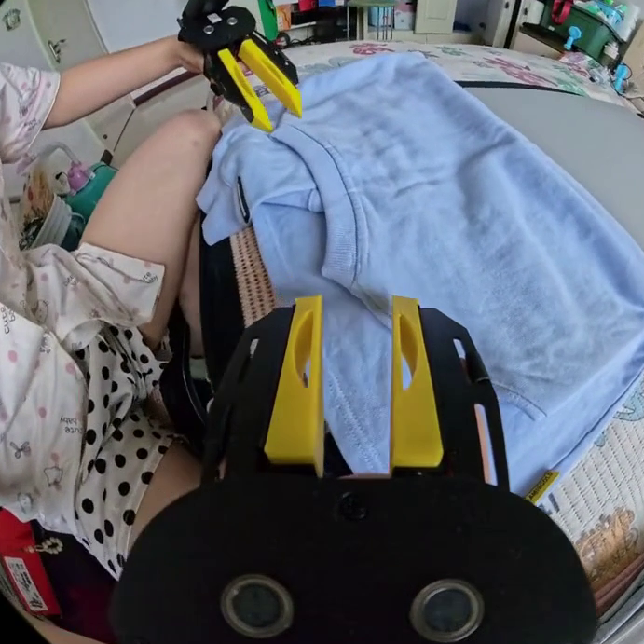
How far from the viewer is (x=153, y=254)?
0.842 metres

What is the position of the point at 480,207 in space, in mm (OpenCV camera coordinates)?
(352, -260, 495)

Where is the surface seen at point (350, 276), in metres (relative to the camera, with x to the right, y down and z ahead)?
(0.053, -0.085, 0.490)

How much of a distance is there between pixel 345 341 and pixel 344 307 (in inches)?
2.50

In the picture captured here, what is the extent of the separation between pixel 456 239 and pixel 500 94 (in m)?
0.915

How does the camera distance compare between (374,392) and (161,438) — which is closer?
(374,392)

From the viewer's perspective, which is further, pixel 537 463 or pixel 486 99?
pixel 486 99

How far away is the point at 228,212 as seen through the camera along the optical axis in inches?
24.88

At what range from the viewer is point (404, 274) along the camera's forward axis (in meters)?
0.474

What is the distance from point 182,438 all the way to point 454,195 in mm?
1075

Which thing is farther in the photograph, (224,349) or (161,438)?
(161,438)

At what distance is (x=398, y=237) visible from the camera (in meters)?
0.503

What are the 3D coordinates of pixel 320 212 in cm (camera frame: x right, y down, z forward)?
(-0.8, -23.6, 55.0)

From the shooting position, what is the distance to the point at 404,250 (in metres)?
0.492

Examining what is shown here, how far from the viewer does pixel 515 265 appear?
443mm

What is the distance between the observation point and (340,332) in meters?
0.458

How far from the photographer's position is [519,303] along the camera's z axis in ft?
1.370

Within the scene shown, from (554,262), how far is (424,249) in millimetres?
311

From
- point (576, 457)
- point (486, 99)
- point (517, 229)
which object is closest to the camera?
point (576, 457)

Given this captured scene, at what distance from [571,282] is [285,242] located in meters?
0.637

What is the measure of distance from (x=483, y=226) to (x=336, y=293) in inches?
13.82

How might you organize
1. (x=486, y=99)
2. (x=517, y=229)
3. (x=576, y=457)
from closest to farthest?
(x=576, y=457) < (x=517, y=229) < (x=486, y=99)

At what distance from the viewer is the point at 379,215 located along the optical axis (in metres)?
0.527
